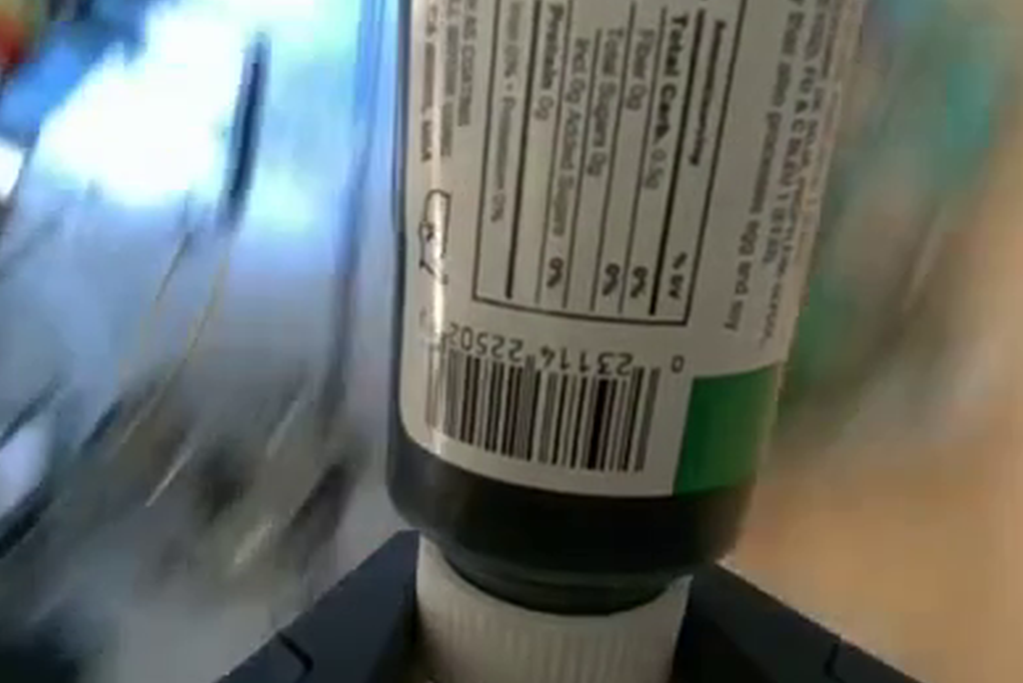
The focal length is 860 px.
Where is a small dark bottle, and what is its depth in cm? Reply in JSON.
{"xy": [613, 175], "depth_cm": 6.2}
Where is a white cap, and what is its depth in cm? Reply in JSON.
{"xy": [555, 663], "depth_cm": 7.9}
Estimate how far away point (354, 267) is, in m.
2.280
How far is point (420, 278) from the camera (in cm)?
7.1
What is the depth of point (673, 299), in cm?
6.5
